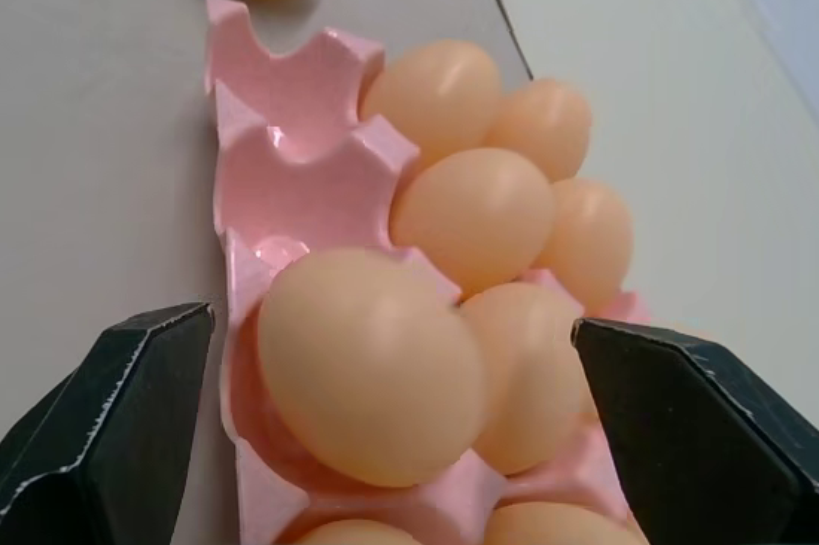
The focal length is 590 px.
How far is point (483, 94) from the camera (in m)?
0.181
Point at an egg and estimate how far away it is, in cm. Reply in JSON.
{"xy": [370, 361], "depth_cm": 10.2}
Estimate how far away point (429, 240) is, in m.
0.151
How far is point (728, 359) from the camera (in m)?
0.073
